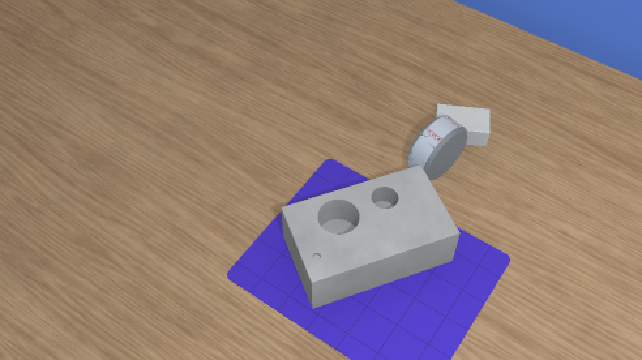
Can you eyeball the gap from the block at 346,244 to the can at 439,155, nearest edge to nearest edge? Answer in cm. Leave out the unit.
0.8
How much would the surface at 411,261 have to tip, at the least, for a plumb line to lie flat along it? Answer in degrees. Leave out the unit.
0
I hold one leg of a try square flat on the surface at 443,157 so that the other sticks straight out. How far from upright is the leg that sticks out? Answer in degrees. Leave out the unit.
89
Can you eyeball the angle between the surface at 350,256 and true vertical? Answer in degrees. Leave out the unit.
90
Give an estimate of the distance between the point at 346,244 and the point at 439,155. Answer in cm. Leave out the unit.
17.8
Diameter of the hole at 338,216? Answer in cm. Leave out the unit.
4.9
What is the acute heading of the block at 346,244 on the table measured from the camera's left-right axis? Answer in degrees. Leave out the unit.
20
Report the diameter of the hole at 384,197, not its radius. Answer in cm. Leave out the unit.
3.2
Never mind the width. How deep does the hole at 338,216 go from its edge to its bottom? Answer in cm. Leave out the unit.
4.3
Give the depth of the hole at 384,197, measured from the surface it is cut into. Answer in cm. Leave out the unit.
3.1
